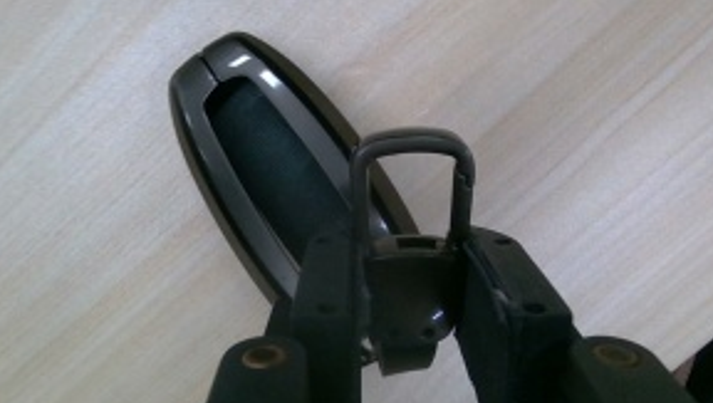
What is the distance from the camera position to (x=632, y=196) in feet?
0.55

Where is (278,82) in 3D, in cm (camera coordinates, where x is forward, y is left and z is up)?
(11.8, 1.7, 2.5)

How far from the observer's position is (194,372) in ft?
0.53

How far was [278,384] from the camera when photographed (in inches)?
2.54

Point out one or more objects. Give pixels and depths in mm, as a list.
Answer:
- dark glossy key fob [261, 152]: 121 mm

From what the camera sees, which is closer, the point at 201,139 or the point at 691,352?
the point at 201,139

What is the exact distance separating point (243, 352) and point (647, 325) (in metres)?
0.15

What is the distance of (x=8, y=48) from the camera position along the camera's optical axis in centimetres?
14.1

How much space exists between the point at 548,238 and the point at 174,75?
0.385 feet

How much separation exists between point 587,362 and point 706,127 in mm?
130

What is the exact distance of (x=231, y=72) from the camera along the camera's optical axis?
0.13 m

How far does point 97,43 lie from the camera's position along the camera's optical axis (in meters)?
0.14

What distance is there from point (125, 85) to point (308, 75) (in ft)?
0.16

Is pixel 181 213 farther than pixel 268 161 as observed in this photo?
Yes

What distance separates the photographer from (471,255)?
3.78 inches

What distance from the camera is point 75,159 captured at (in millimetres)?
148

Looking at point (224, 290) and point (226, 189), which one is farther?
point (224, 290)

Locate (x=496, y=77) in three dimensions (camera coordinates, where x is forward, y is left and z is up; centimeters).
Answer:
(15.5, -4.0, 3.5)
